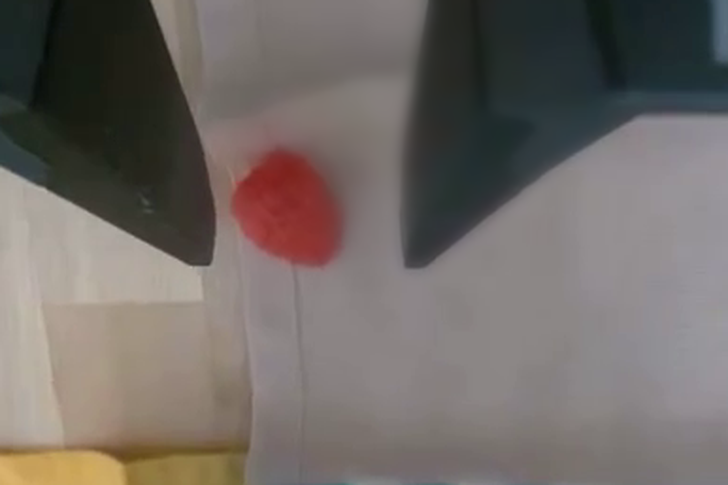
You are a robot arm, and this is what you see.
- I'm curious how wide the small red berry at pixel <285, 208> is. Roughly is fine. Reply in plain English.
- About 0.03 m, judging by the image.
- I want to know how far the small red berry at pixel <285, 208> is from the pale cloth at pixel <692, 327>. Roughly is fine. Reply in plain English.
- It's about 0.11 m.
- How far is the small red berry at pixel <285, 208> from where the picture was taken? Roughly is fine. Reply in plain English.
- Somewhere near 0.14 m.
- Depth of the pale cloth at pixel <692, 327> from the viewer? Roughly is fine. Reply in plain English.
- Maybe 0.16 m.
